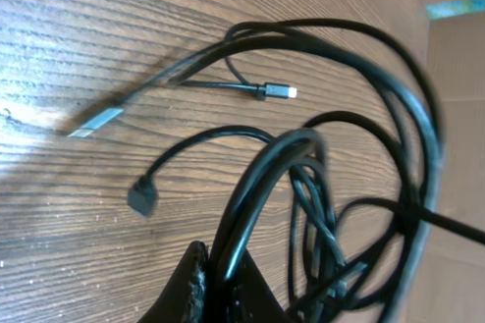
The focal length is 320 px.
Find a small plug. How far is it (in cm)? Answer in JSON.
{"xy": [141, 191], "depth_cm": 22.3}
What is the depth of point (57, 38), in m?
0.178
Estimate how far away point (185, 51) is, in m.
0.244
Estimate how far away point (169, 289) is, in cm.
6.6
